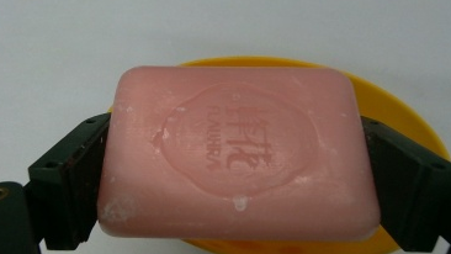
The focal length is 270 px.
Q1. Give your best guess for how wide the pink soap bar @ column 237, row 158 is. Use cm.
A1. 4.9cm.

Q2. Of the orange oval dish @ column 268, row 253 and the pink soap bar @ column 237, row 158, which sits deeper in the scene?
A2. The orange oval dish.

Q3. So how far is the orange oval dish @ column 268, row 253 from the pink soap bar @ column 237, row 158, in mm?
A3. 45mm.

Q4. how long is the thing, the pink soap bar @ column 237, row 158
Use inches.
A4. 2.9in.

